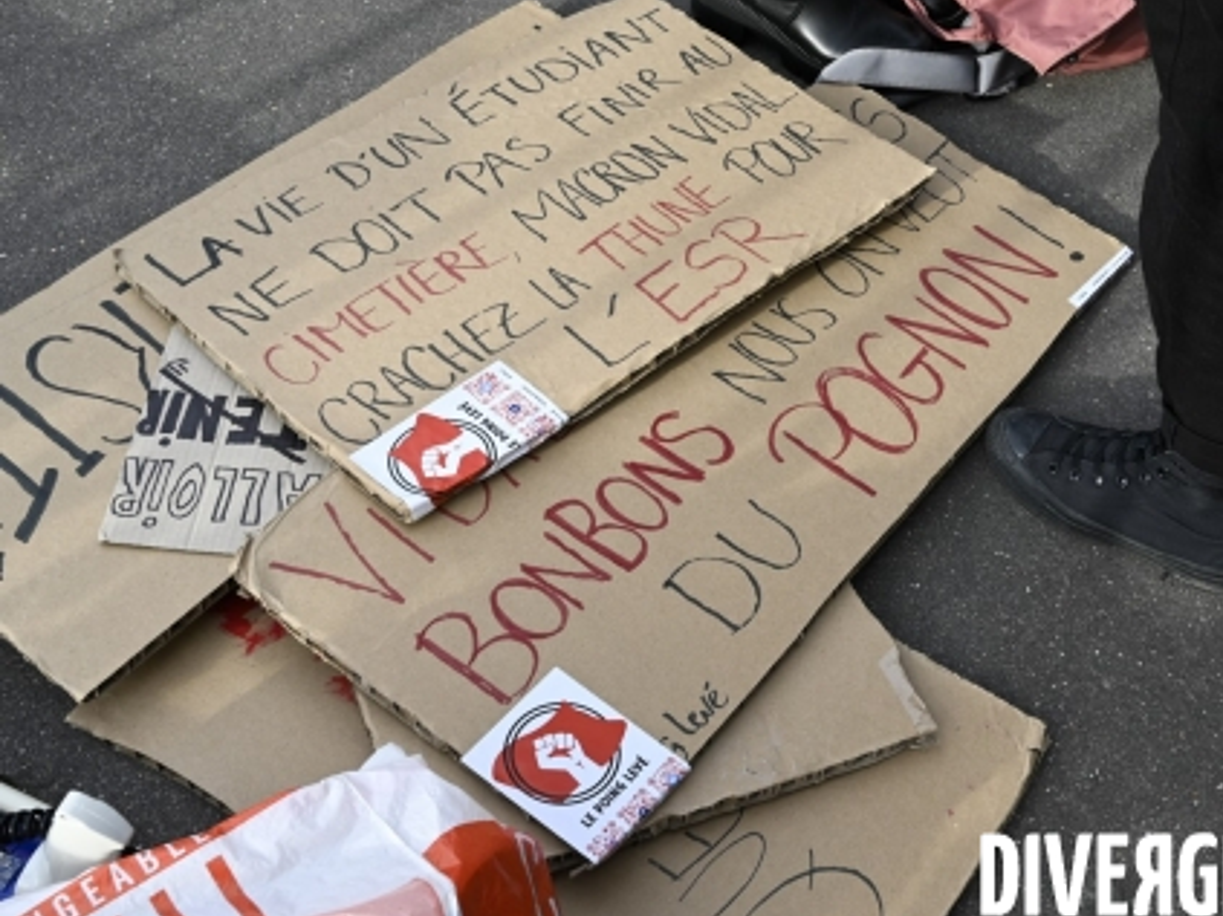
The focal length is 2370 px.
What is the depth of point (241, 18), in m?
2.513
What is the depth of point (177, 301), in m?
2.043
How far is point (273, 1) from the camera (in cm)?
253.7
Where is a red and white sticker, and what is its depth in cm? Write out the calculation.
Position in the image: (576, 767)
Edge pixels: (495, 726), (657, 804)
Size in pixels = √((657 − 495)² + (804 − 726)²) = 180 px
Real size ≈ 13.7 cm
Distance from the camera = focal length × real size ÷ size in pixels = 2370 × 13.7 ÷ 180 = 180.4 cm
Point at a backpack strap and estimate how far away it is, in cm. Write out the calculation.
Position in the image: (932, 70)
Edge pixels: (819, 73), (1030, 73)
Size in pixels = 1030 − 819 = 211 px
Real size ≈ 21.7 cm
Distance from the camera = focal length × real size ÷ size in pixels = 2370 × 21.7 ÷ 211 = 243.7 cm
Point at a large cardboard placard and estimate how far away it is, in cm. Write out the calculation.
Position in the image: (701, 475)
Edge pixels: (362, 683), (1100, 232)
Size in pixels = √((1100 − 362)² + (683 − 232)²) = 865 px
Real size ≈ 72.3 cm
Distance from the camera = focal length × real size ÷ size in pixels = 2370 × 72.3 ÷ 865 = 198.1 cm
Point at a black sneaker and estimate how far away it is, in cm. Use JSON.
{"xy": [1134, 495], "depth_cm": 202.6}
